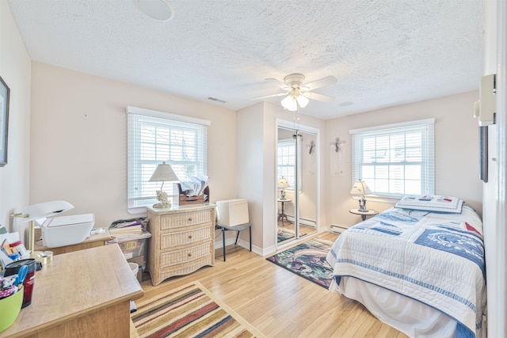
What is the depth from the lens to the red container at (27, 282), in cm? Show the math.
Edge pixels: (29, 258), (21, 308)
Actual span parallel to the image plane ≈ 21.0 cm
Span in the image = √((29 - 21)² + (308 - 258)²) = 51 px
Focal length ≈ 210 px
Distance from the camera = focal length × actual span / span in the image = 210 × 21.0 / 51 = 86.5 cm
